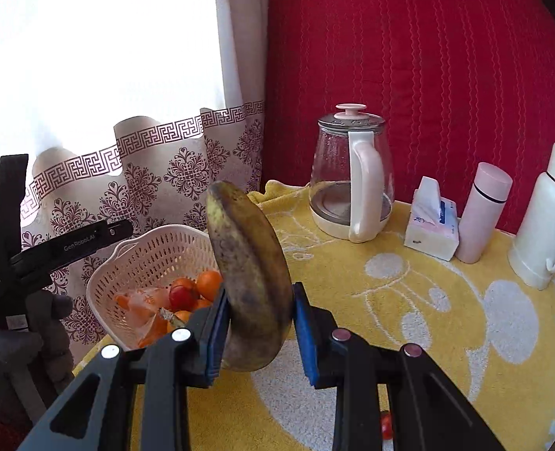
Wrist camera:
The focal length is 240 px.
When pixel (321, 359) and the bench at (439, 321) are compared by camera distance, the farther is the bench at (439, 321).
The distance between the lens and the kettle at (351, 173) is 32.1 cm.
The estimated depth of pixel (178, 160) from the camera is 55.7 cm.
Depth comparison of pixel (198, 320) and pixel (299, 45): the farther is pixel (299, 45).
Pixel (303, 205) lies at roughly 46.1 cm from the camera.
The camera sees pixel (193, 180) at a depth of 59.6 cm.
From pixel (225, 418) to pixel (193, 180) it is 55.1 cm.
